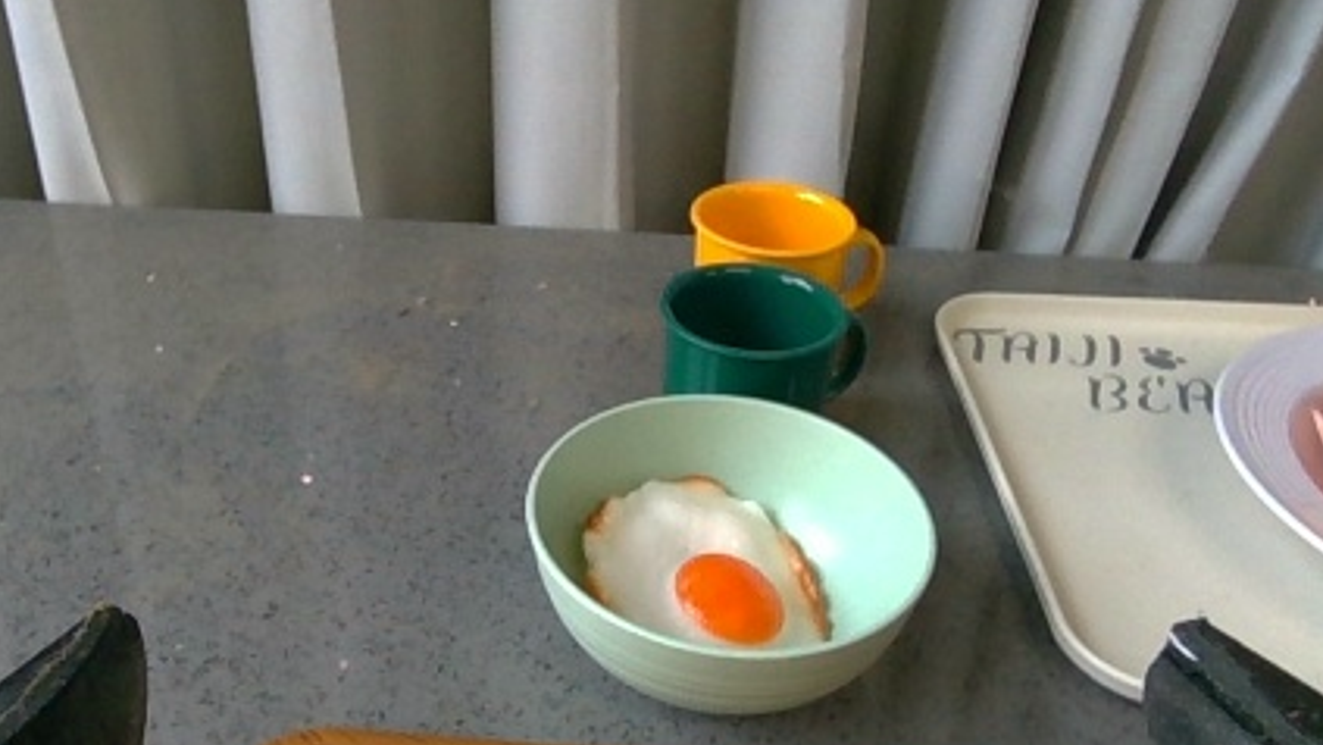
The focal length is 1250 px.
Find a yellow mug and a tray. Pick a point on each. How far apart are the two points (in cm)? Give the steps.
Yellow mug: at (780, 223), depth ~ 61.2 cm
Tray: at (1140, 527), depth ~ 48.6 cm
Difference in the image plane ~ 17.8 cm
Depth difference = 61.2 - 48.6 = 12.6 cm
Distance = sqrt(difference in the image plane**2 + depth difference**2) = sqrt(17.8**2 + 12.6**2) = 21.8 cm
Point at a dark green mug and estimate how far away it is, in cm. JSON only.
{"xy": [786, 317], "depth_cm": 52.3}
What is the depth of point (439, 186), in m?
0.750
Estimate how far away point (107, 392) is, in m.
0.568
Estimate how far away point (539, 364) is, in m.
0.590
